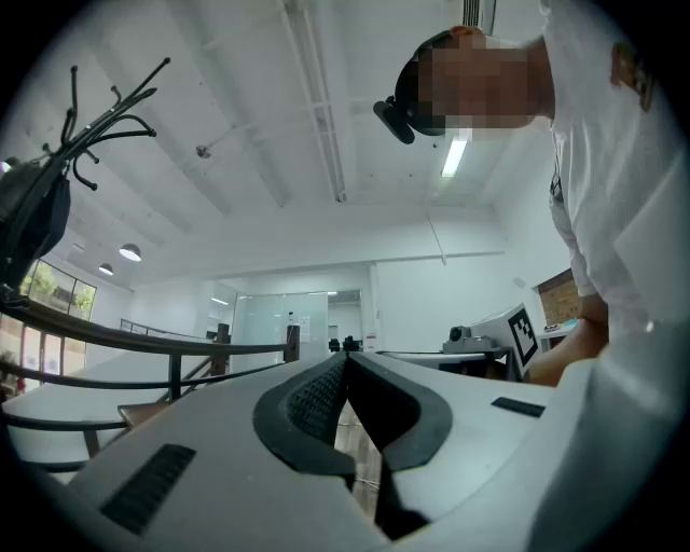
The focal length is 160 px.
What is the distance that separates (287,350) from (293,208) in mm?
2809

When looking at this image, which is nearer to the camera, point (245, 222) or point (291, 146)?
point (291, 146)

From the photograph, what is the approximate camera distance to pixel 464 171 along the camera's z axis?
235.3 cm

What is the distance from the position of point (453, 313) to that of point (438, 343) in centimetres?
54.6

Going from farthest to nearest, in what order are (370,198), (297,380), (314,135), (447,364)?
(370,198)
(314,135)
(447,364)
(297,380)

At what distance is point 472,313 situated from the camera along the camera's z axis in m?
2.263

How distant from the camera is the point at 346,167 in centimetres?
250.4

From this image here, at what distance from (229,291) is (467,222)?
20.750 ft

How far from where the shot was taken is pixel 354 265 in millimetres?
2831

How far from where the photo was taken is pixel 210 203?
3.023 meters

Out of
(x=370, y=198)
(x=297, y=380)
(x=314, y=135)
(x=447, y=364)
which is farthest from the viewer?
(x=370, y=198)

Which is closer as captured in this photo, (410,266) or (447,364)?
(447,364)

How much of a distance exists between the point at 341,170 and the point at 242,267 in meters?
2.628

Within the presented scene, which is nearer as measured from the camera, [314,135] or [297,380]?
[297,380]

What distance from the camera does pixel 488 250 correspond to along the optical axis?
99.04 inches

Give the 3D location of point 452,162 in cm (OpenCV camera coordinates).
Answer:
(146.1, -155.8, 175.8)

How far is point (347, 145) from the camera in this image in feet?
6.918

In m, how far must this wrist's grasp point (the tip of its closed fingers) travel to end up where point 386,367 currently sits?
0.030

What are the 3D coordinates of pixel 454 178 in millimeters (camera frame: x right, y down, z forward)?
(2068, -1850, 2528)

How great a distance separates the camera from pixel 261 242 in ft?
10.083

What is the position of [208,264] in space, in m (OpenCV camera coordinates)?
(-3.169, -0.229, 3.092)

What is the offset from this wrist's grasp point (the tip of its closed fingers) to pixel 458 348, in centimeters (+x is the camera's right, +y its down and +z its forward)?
(11.8, 3.0, 4.3)

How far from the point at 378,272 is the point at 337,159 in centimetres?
199.9

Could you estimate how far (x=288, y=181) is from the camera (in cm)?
292.8

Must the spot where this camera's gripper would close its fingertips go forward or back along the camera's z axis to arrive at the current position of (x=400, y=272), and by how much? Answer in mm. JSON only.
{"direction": "forward", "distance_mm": 2497}

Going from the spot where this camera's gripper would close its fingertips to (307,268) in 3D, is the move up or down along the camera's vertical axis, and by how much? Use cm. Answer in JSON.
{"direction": "up", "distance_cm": 15.4}

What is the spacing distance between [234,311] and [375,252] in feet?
14.291
